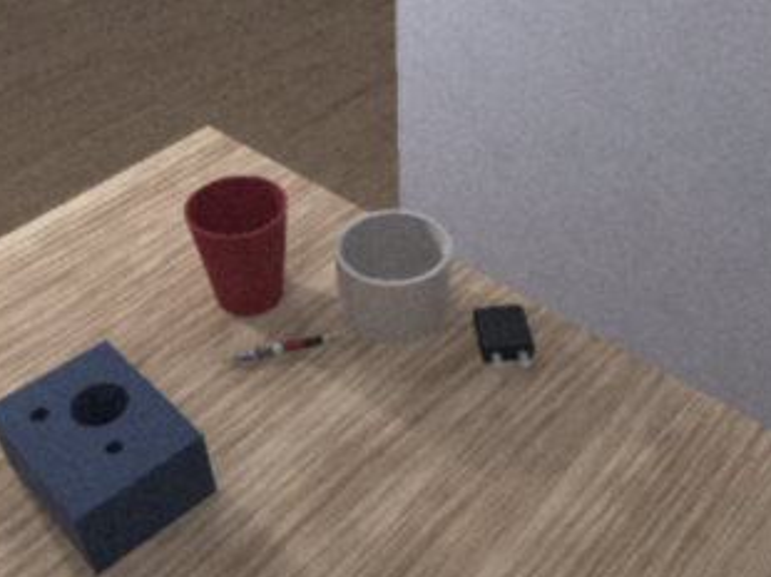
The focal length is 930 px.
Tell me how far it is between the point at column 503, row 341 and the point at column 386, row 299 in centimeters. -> 10.0
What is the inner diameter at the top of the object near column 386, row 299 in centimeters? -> 8.7
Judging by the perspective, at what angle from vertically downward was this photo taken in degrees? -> 47
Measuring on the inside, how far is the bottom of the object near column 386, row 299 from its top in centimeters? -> 6.6
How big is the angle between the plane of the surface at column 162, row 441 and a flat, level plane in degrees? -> 1
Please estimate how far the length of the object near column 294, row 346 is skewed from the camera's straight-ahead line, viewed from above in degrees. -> 75
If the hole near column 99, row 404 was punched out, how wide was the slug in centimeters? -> 4.0
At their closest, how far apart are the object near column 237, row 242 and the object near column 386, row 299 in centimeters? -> 4.2
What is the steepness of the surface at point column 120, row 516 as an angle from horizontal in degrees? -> 90
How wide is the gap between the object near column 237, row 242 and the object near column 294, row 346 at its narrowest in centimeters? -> 4.4
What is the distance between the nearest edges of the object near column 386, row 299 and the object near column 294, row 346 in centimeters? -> 1.1
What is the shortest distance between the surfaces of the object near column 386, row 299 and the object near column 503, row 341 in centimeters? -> 2.3
